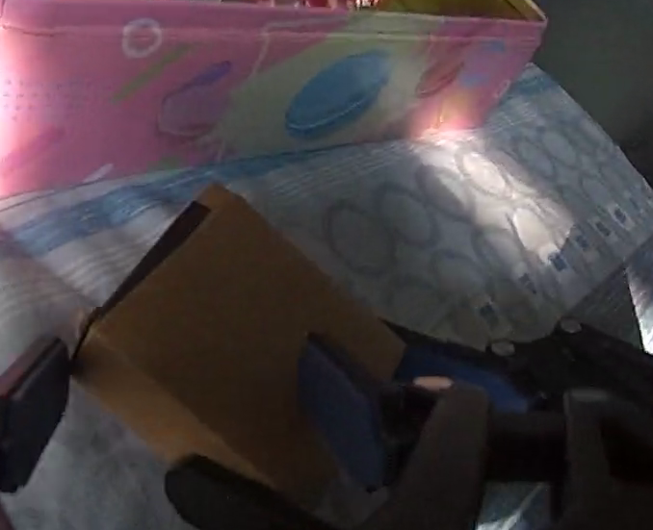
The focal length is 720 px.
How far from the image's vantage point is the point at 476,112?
14.11 inches

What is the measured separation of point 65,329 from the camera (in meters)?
0.179

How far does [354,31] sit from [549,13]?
0.363 meters

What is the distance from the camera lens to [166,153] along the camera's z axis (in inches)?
9.05

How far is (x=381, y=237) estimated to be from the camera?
27.1 cm

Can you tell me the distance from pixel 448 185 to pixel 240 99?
119mm

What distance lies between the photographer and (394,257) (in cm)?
26.6

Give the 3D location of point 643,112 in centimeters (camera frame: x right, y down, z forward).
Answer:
(25.3, -11.1, 51.6)

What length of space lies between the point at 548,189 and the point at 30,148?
262 millimetres

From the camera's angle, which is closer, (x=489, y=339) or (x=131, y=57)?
(x=131, y=57)

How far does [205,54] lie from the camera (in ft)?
0.665

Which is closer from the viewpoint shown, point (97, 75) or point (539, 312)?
point (97, 75)

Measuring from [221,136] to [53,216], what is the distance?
0.066m

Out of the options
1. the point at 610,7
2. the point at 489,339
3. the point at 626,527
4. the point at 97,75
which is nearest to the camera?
the point at 626,527

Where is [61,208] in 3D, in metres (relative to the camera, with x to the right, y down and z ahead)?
(-0.079, -0.016, 0.205)

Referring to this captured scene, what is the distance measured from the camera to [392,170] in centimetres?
30.2

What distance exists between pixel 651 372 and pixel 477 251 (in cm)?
11.0

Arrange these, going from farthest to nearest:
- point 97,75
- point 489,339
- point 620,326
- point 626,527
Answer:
point 620,326 → point 489,339 → point 97,75 → point 626,527

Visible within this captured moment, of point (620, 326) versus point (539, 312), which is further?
point (620, 326)

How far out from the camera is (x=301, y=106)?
0.255 m

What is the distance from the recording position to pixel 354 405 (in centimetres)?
12.4

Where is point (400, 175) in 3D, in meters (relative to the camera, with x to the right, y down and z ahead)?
(0.032, -0.037, 0.302)

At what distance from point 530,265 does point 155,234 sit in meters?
0.166
